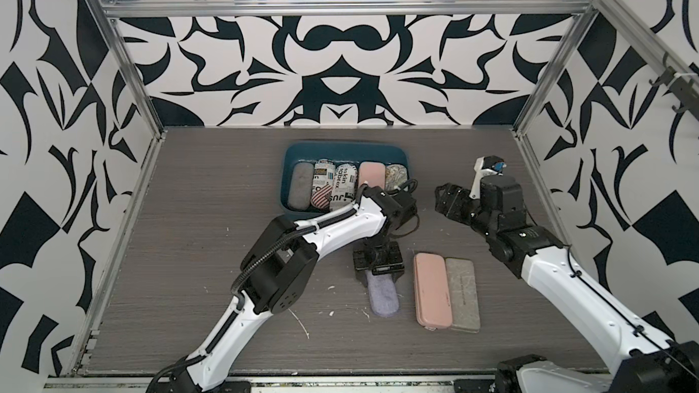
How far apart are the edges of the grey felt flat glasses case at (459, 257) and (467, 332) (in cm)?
16.4
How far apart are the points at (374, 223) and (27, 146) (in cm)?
67.0
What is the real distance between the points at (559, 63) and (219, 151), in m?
1.031
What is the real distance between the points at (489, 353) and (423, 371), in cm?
14.8
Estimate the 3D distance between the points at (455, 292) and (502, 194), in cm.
33.6
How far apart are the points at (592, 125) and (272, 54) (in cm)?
85.4
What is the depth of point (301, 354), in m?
0.818
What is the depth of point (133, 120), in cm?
113.8
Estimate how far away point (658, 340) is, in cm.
43.5
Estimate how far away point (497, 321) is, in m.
0.870
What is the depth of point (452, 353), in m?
0.819
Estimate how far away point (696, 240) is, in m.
0.677
